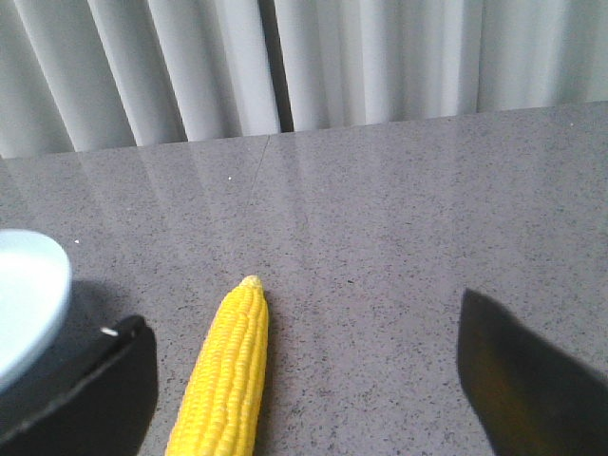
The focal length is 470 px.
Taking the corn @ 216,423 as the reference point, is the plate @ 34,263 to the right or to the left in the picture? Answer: left
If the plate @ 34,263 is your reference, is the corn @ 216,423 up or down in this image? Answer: down
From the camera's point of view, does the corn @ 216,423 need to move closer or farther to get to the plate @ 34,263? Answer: farther
